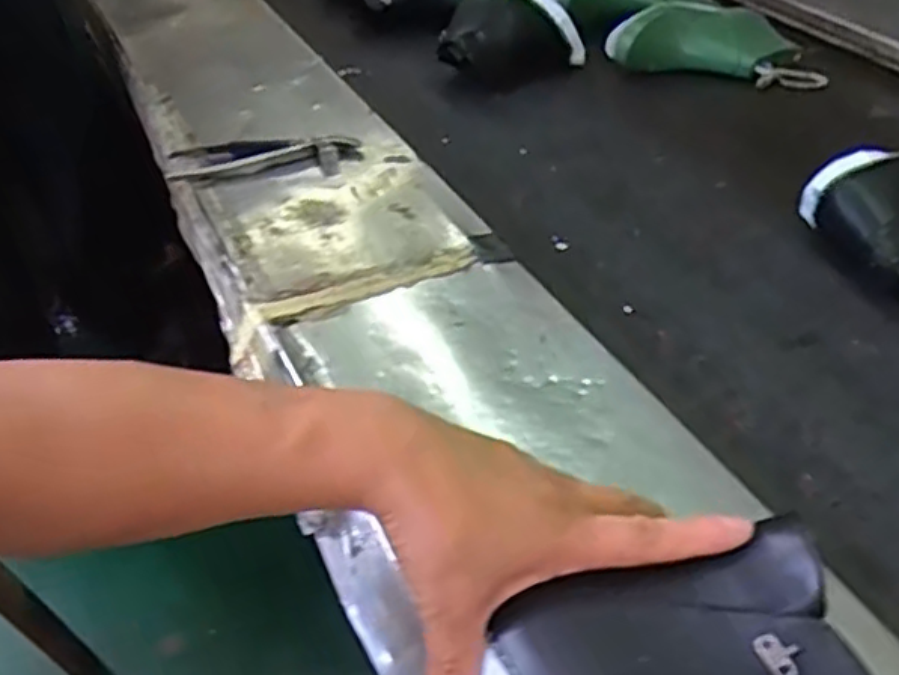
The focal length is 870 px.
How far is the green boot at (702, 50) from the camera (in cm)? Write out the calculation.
Opposite edges: (603, 48), (826, 77)
Real size parallel to the image plane ~ 29.4 cm
Apparent size = sqrt((826 - 603)**2 + (77 - 48)**2) = 225 px
Distance from the camera = focal length * real size / apparent size = 870 * 29.4 / 225 = 113.7 cm
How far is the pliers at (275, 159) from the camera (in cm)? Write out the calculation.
Opposite edges: (166, 164), (362, 154)
Real size parallel to the image plane ~ 20.8 cm
Apparent size = sqrt((362 - 166)**2 + (164 - 154)**2) = 196 px
Distance from the camera = focal length * real size / apparent size = 870 * 20.8 / 196 = 92.3 cm
